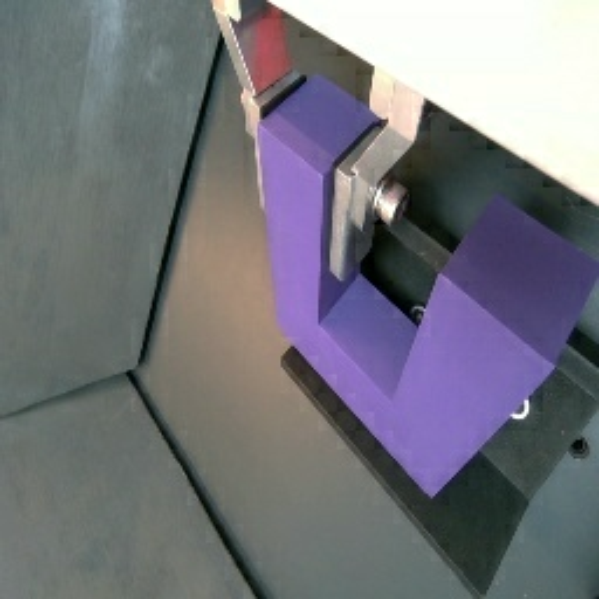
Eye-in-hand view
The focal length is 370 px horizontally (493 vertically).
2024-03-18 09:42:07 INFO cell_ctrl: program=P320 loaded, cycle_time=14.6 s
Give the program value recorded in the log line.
P320
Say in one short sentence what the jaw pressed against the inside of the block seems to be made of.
It seems to be made of metal.
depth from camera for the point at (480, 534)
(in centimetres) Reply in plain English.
The image puts the point at (480, 534) at a depth of 15.5 centimeters.
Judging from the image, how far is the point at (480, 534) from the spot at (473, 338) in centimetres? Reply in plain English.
The actual distance between the point at (480, 534) and the spot at (473, 338) is close to 9.5 centimeters.
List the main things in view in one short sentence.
A purple U-shaped block, metal gripper jaws, a bolt head, a dark base plate and grey panels are in view.
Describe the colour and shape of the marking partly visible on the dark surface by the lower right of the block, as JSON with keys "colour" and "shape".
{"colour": "white", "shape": "curved"}
